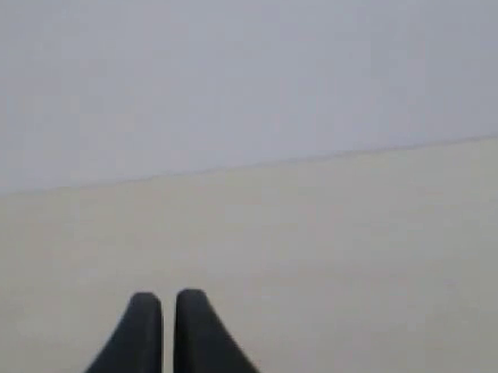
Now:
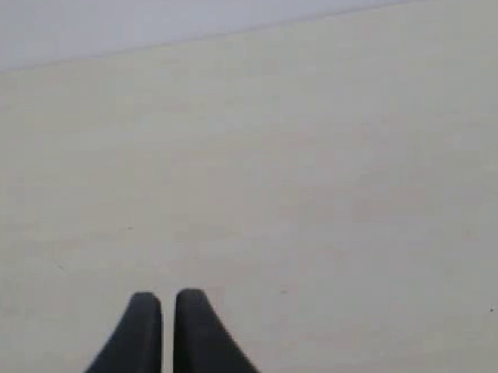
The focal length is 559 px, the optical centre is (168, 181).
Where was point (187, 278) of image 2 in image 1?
out of view
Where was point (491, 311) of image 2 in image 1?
out of view
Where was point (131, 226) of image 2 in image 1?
hidden
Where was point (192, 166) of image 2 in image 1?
[255, 297]
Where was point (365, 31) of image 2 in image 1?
[425, 169]
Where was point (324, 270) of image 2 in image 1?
out of view
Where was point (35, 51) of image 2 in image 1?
[106, 173]
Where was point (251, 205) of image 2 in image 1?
[315, 344]
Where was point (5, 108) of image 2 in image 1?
[75, 226]
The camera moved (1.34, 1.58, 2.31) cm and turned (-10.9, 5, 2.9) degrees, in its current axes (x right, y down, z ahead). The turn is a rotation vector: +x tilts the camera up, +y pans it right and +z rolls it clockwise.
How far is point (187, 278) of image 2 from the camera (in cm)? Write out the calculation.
In image 1: out of view, so can't triangulate
Estimated depth ≈ 35.9 cm
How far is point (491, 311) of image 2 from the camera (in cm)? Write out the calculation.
In image 1: out of view, so can't triangulate
Estimated depth ≈ 30.2 cm
